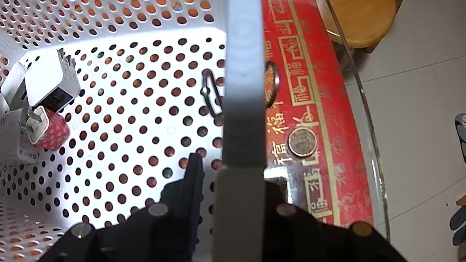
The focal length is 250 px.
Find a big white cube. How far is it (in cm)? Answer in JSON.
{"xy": [52, 82], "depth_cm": 20.1}
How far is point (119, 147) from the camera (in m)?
0.20
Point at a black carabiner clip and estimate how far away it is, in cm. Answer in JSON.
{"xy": [212, 94], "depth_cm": 20.0}
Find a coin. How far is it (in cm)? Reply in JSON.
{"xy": [302, 142], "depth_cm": 17.5}
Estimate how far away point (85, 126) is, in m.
0.21
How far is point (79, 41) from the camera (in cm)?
24.7
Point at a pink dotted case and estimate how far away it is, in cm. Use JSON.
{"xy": [52, 131], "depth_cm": 19.1}
